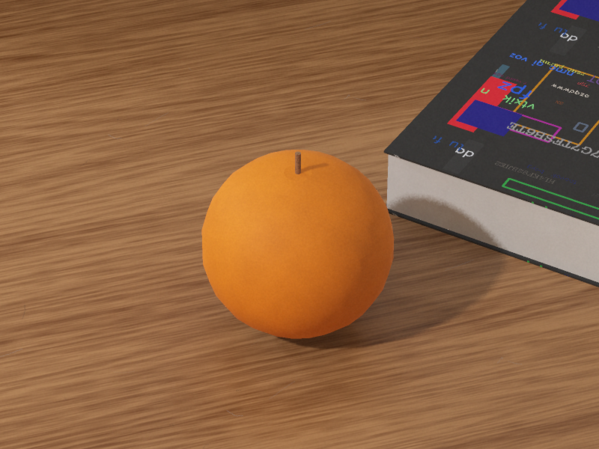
1. Estimate the real-world distance between point 550,225 and point 239,35. Spell it out.
twenty-four centimetres
2. From the camera, how far is point 211,129? Spell it out.
one hundred fifteen centimetres
3. Give the 3D distance separating point 211,129 and point 582,45. Spell it out.
nineteen centimetres
4. is point 239,35 closer than 50 centimetres to the camera
no
